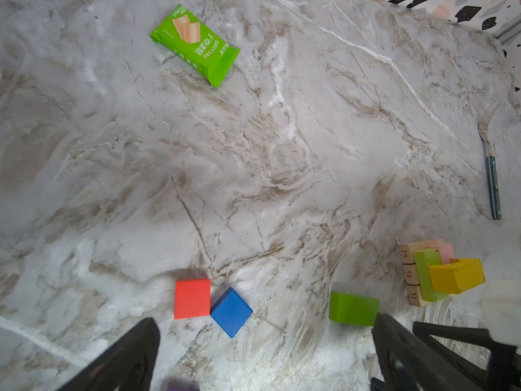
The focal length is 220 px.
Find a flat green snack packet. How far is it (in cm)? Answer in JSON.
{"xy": [195, 44], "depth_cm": 24.2}
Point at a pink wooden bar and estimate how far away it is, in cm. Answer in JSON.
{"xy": [447, 252], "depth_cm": 30.1}
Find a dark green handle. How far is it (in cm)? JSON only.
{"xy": [490, 169], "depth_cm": 41.8}
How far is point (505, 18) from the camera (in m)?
0.532
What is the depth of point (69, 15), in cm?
21.7
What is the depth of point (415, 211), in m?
0.336
